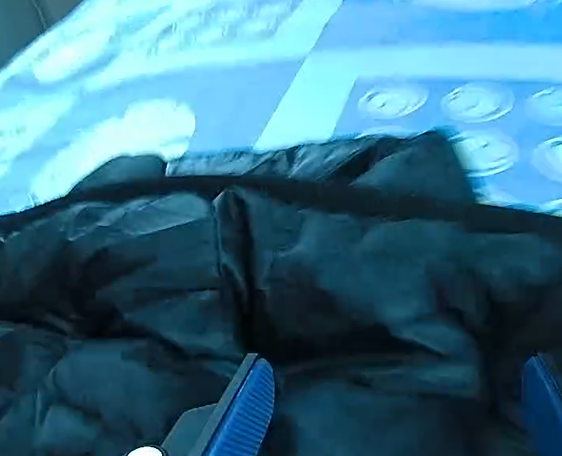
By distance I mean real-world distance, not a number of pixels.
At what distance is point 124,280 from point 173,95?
8.94 inches

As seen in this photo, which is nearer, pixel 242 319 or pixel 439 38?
pixel 242 319

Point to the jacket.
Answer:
(399, 284)

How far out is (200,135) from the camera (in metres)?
0.309

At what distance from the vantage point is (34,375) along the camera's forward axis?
172mm

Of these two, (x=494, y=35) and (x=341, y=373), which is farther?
(x=494, y=35)

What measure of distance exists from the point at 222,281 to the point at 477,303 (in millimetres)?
82

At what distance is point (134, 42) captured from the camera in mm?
504

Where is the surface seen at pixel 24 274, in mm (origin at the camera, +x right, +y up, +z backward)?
(-121, -20, -203)

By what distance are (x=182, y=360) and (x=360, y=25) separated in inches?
12.05

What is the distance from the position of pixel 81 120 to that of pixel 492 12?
35.0cm

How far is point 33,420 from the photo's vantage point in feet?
0.505

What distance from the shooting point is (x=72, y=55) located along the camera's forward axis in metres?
0.569

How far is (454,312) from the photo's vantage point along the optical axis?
13.5cm

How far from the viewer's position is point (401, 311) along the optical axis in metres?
0.139

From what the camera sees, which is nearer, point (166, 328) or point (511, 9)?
point (166, 328)

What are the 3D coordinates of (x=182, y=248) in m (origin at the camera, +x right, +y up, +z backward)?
(-0.035, -0.007, -0.172)

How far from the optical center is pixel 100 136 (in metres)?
0.357
